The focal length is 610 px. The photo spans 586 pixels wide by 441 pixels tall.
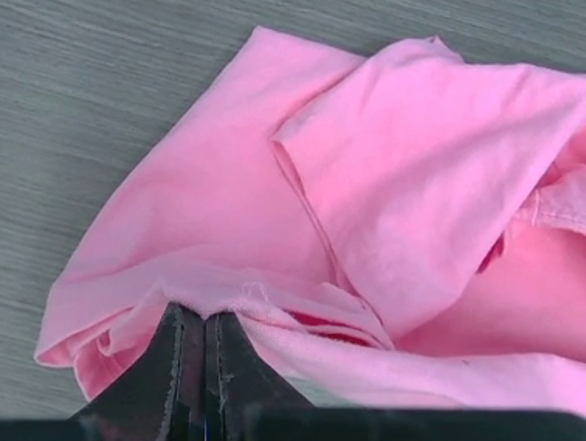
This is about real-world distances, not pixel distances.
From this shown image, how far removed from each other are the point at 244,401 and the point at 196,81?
0.256m

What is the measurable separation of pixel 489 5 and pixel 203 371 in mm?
308

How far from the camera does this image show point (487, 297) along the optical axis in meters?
0.317

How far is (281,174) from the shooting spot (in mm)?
302

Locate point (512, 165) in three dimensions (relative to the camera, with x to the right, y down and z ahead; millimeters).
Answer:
(99, -25, 293)

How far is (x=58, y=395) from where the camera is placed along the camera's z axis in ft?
0.978

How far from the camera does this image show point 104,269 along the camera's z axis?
0.264 metres

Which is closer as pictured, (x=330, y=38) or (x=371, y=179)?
(x=371, y=179)

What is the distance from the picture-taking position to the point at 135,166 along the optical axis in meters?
0.309

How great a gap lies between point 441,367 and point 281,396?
0.676ft

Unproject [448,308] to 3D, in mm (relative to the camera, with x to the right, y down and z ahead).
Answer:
(77, 44, 313)

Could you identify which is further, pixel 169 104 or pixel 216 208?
pixel 169 104

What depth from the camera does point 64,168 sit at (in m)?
0.303

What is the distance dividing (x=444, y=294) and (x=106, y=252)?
0.158m

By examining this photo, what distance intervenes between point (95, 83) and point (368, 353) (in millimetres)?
190

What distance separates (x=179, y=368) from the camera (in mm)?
95

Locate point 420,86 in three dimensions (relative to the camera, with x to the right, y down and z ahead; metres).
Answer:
(0.059, -0.063, 0.298)

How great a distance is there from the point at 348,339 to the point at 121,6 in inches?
7.95

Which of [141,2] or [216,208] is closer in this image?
[216,208]

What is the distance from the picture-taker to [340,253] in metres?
0.300

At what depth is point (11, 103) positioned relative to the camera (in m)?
0.299
